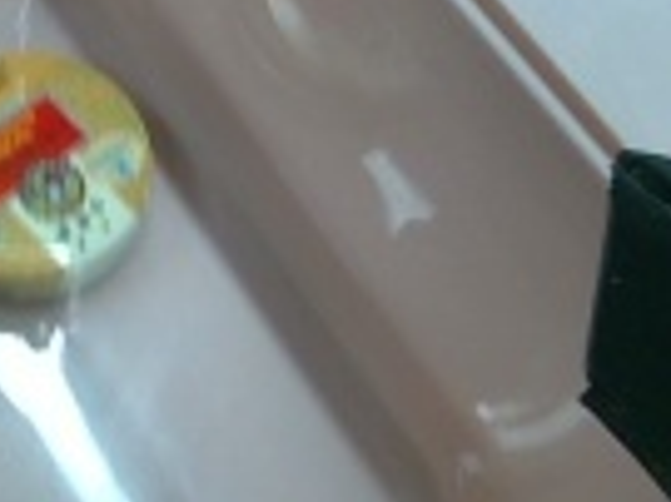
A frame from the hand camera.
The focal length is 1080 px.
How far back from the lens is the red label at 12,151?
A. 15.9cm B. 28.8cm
B

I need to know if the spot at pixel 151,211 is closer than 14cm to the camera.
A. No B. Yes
A

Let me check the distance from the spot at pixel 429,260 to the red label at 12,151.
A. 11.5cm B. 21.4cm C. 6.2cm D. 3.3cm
A

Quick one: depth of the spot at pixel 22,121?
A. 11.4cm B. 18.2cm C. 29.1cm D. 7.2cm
C

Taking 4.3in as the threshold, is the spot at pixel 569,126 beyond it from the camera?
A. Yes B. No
A

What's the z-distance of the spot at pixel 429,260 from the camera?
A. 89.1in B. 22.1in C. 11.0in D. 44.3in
C

